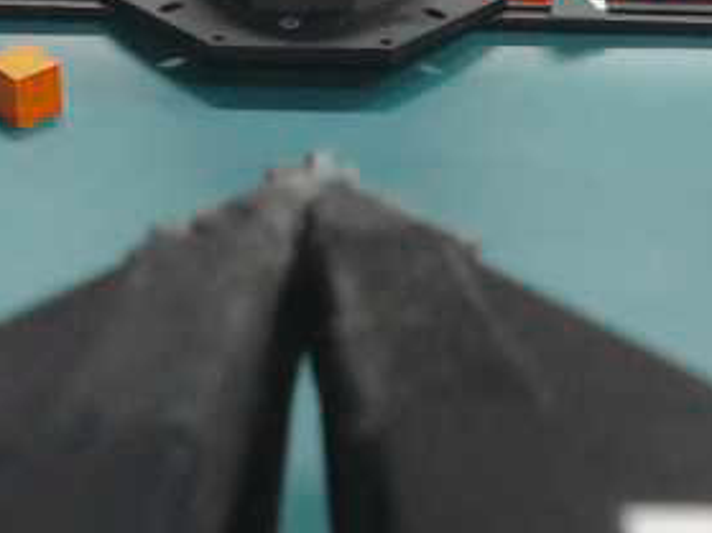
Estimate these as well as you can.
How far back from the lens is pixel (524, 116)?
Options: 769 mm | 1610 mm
769 mm
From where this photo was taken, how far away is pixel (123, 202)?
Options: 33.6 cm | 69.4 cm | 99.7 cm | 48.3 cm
69.4 cm
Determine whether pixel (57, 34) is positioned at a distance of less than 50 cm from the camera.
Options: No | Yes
No
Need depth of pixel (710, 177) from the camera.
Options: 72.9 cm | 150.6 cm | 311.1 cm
72.9 cm
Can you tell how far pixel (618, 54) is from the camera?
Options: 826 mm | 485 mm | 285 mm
826 mm
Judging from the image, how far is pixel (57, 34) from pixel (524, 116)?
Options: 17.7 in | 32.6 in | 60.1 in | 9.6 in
9.6 in
